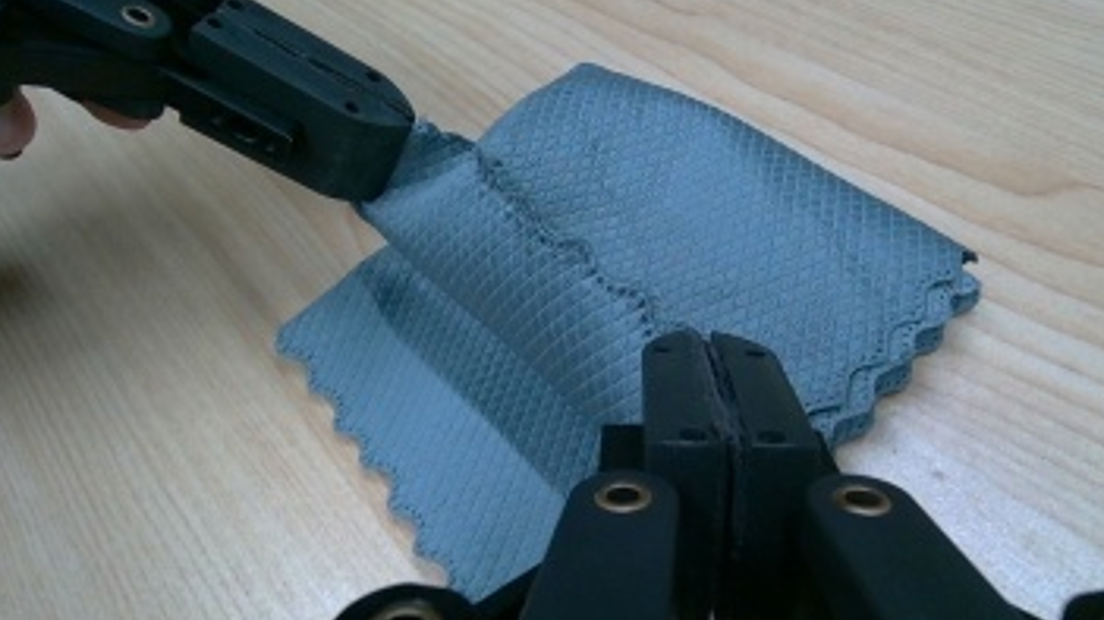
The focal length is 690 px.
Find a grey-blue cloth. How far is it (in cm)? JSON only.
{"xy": [621, 221], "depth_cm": 14.9}
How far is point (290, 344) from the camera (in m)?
0.171
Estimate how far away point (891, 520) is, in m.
0.067
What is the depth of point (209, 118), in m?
0.132
